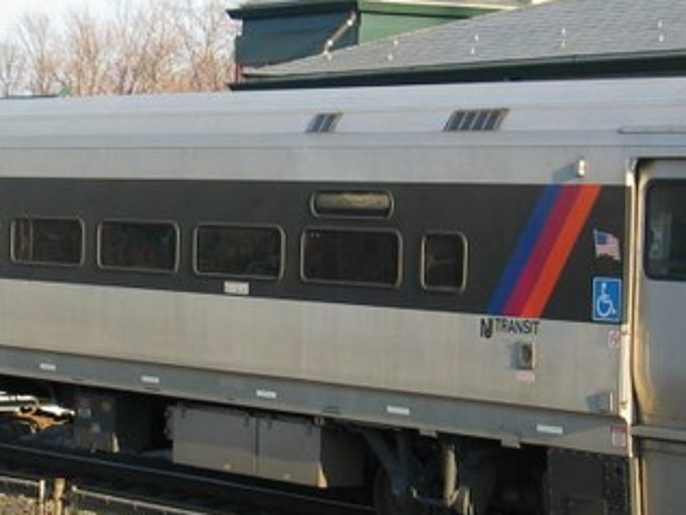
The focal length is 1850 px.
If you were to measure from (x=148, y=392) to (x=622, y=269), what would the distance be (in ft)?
16.3

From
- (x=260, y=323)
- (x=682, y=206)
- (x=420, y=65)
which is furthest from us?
(x=420, y=65)

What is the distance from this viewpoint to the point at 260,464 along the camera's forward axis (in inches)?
601

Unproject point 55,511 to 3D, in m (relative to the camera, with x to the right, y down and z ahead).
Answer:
(-1.66, 1.47, 10.57)

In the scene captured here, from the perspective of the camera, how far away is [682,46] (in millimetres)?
21549

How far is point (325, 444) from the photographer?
48.8 feet

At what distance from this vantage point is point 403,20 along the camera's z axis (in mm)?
36836

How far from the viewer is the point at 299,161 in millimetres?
14750

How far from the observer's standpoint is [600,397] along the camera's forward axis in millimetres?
12769

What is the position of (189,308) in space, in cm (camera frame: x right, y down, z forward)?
(-129, 43, 1553)

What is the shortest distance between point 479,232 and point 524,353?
38.1 inches

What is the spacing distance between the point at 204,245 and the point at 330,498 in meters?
2.79

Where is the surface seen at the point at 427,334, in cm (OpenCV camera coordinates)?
(62, 57, 1385)

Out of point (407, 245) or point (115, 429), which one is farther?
point (115, 429)

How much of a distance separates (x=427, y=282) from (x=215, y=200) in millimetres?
2368

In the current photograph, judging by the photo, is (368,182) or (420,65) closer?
(368,182)

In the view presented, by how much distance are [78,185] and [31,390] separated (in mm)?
2886

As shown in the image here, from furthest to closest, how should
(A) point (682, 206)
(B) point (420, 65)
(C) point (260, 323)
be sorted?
(B) point (420, 65)
(C) point (260, 323)
(A) point (682, 206)

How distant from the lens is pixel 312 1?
36535 millimetres

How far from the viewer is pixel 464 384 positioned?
44.6 ft

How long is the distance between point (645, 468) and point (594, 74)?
10.7 metres

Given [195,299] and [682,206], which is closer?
[682,206]

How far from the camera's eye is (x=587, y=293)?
1292cm
